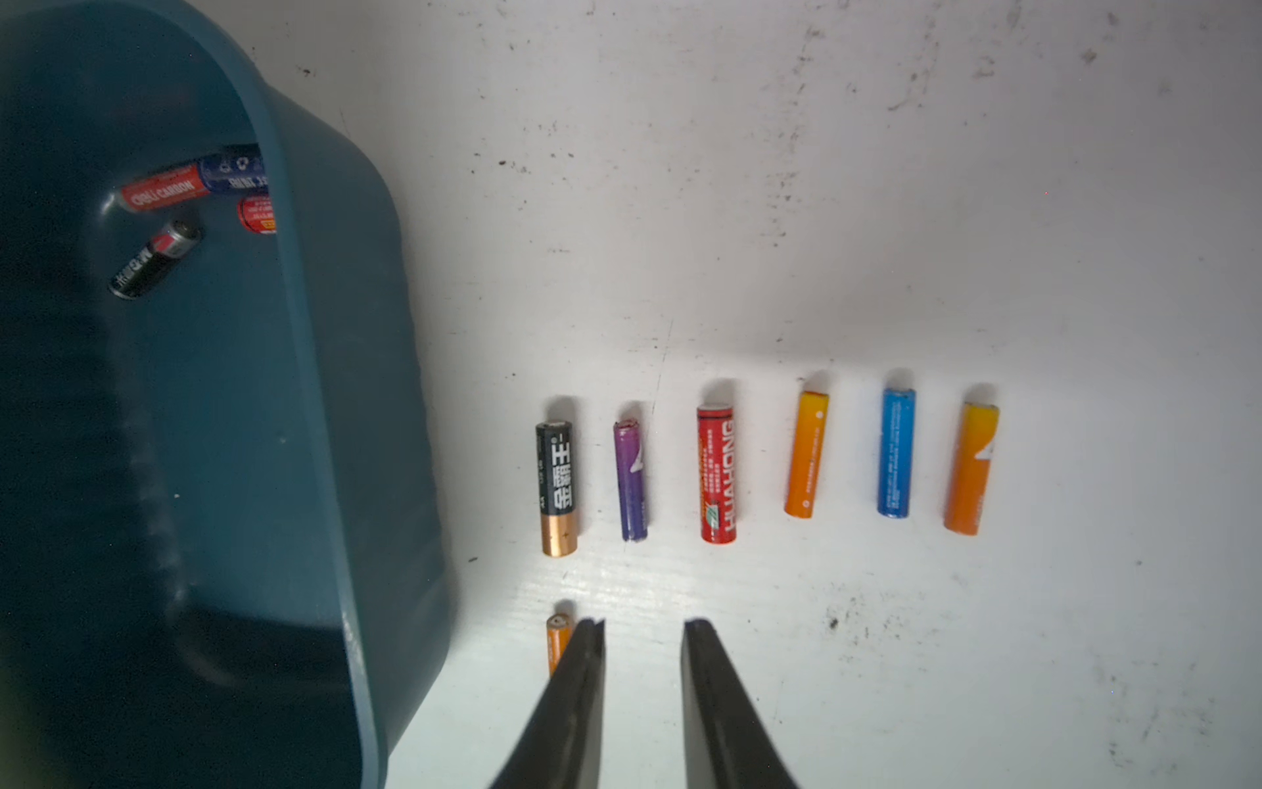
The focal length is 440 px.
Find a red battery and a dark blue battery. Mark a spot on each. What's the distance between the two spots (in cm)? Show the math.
Red battery: pixel (716, 429), depth ≈ 15.5 cm
Dark blue battery: pixel (900, 398), depth ≈ 15.1 cm
Gap in the image plane ≈ 6.3 cm
Depth gap = 15.5 − 15.1 = 0.4 cm
Distance = √(gap in the image plane² + depth gap²) = √(6.3² + 0.4²) = 6.3 cm
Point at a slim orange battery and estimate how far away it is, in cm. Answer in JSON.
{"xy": [559, 622], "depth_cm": 18.1}
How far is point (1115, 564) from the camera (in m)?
0.158
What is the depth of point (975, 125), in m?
0.145
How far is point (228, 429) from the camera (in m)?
0.189
